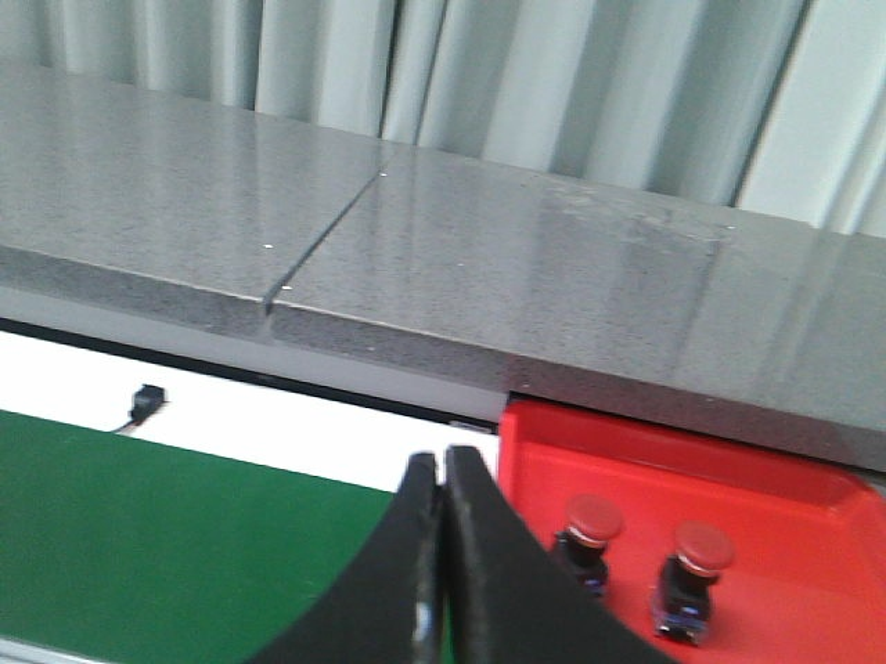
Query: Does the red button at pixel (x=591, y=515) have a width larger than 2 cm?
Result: Yes
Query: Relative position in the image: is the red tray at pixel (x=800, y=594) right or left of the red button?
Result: right
